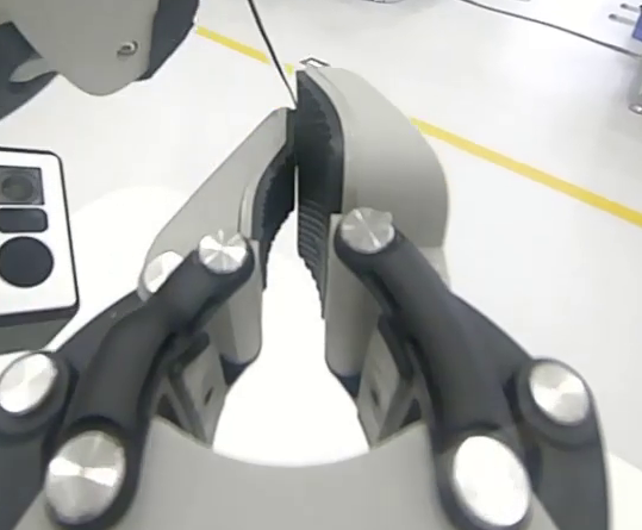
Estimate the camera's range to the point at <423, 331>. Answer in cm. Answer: 8.1 centimetres or so.
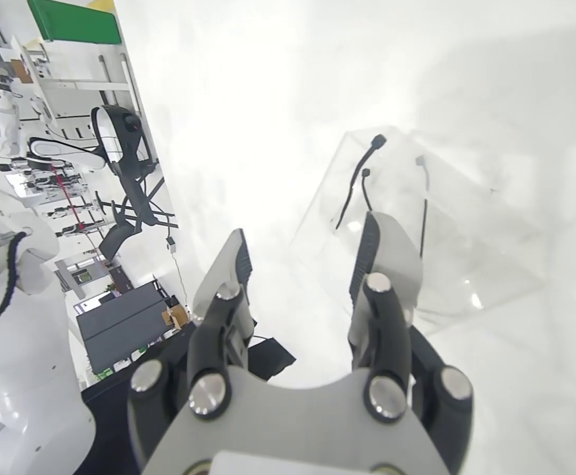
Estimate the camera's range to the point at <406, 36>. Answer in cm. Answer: 10.6 centimetres or so.
